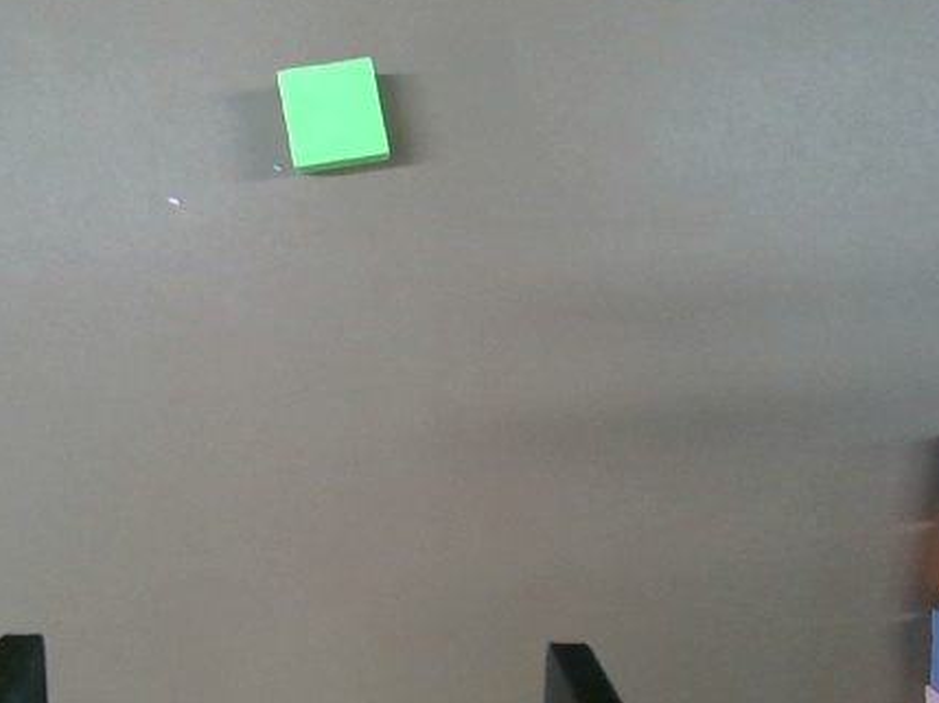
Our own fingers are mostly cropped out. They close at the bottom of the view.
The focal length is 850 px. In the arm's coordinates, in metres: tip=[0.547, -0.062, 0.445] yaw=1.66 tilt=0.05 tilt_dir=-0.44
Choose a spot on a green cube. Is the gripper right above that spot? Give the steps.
Green cube: at (331, 101)
Spot straight below the gripper: (353, 366)
Offset right in the image ≈ -0.009 m
Offset up in the image ≈ 0.173 m
Image right, in the arm's axes = (cos(yaw), sin(yaw)) = (cos(1.66), sin(1.66)) = (-0.089, 0.996)
Image up, in the arm's axes = (-sin(yaw), cos(yaw)) = (-0.996, -0.089)
Move = offset right · image right + offset up · image up = -0.009 · (-0.089, 0.996) + 0.173 · (-0.996, -0.089) = (-0.172, -0.024) m
Target = tip + move = (0.547, -0.062) + (-0.172, -0.024) = (0.375, -0.086) m
Distance to move = √((-0.172)² + (-0.024)²) = 0.174 m
Lined up (within 0.02 m)? 0.174 ≥ 0.02, so no
